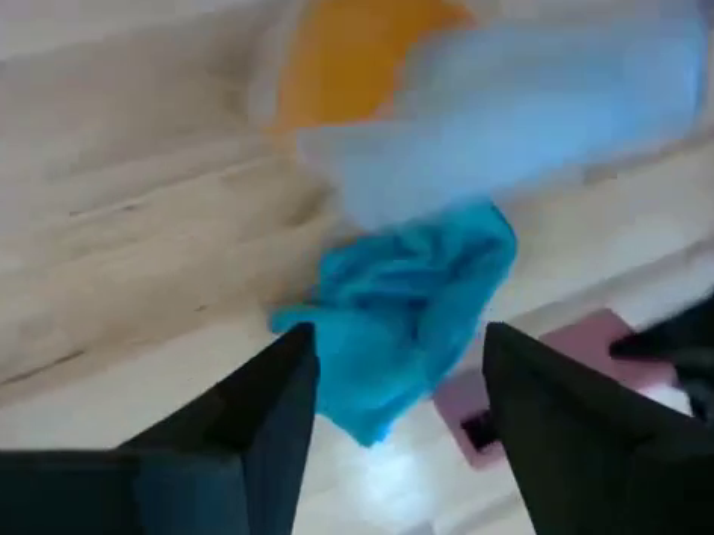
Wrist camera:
Question: For this image, determine the depth of the bottle at pixel (369, 55).
Answer: 316 mm

Question: For this image, determine the depth of the cloth at pixel (406, 315).
Answer: 356 mm

Question: For this image, determine the depth of point (412, 408).
Answer: 429 mm

Question: For this image, determine the depth of point (406, 236).
Answer: 355 mm

